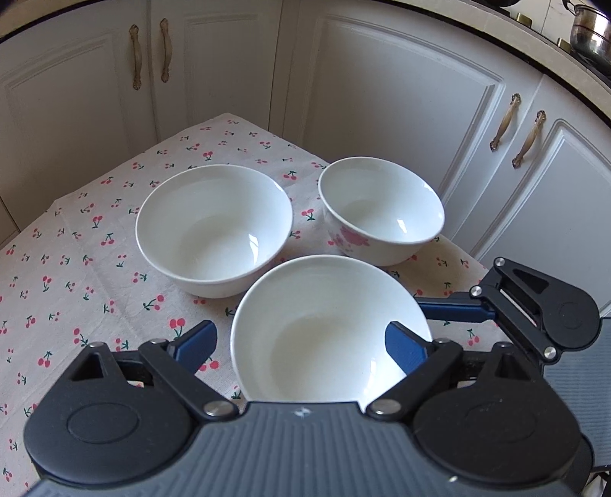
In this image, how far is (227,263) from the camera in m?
0.218

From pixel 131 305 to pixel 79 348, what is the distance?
0.057 meters

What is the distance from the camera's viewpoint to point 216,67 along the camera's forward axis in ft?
1.720

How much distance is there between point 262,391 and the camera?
0.137 m

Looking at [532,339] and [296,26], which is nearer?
[532,339]

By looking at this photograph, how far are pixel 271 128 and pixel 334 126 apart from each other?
0.230 metres

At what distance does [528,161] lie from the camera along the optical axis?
40.8 centimetres

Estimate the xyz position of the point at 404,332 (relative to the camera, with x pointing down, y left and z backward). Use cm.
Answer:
(3.5, -4.7, -12.3)

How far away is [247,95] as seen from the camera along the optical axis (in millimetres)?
661

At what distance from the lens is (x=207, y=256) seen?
220 mm

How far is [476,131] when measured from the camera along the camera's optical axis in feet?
1.519

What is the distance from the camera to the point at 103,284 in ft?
0.619

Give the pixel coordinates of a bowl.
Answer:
[325, 332]

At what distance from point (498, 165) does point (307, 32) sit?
540 millimetres

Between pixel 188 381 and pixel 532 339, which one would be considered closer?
pixel 188 381

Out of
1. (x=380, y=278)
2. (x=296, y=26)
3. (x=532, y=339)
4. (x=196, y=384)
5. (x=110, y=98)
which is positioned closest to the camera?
(x=196, y=384)

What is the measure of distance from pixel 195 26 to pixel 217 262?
531 mm

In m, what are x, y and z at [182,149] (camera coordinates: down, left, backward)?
(-0.130, 0.146, -0.306)
